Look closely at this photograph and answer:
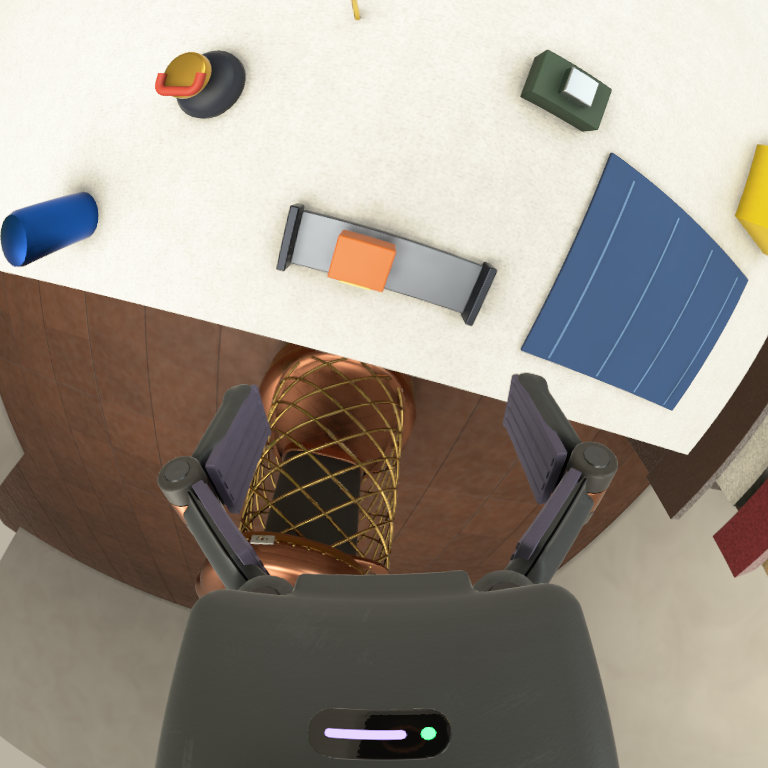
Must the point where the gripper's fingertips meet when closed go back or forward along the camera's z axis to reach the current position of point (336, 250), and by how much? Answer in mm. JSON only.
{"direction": "forward", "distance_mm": 175}

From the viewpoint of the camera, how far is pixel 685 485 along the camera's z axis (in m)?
0.813

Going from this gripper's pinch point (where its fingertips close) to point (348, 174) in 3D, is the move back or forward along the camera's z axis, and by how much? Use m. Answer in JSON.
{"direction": "forward", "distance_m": 0.175}

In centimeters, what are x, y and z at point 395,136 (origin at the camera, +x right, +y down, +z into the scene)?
(1.1, -24.3, 28.9)

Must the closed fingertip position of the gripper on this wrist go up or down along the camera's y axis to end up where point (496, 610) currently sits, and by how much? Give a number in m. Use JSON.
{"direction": "down", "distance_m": 0.028}

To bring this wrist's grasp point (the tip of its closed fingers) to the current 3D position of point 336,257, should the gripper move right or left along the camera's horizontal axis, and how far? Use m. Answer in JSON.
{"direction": "left", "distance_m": 0.045}

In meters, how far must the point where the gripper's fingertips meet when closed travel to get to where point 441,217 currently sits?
0.276

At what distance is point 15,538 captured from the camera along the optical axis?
2.384 m

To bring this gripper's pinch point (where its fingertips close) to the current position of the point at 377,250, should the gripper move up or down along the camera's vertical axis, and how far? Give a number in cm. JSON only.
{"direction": "up", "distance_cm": 13.1}

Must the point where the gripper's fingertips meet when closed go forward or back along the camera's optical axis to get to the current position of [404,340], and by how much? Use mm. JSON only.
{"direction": "forward", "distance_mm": 280}

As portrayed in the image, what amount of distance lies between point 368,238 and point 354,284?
4.8 centimetres

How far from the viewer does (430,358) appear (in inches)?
16.93

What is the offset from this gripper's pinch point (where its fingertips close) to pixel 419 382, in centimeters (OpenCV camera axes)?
(13.2, -1.3, 117.5)

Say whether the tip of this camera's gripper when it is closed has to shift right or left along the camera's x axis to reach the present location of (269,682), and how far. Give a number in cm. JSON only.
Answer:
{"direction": "left", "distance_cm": 1.7}

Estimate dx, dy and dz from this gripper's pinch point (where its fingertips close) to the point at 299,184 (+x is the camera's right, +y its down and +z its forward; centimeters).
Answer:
(-8.7, -21.1, 17.9)

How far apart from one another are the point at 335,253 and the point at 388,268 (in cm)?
5.2

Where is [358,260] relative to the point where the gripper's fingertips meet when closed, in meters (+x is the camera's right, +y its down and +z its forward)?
(-0.024, -0.123, 0.180)

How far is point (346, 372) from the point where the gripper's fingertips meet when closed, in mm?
924

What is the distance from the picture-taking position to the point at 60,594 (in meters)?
2.281

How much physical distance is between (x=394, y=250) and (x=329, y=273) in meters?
0.065
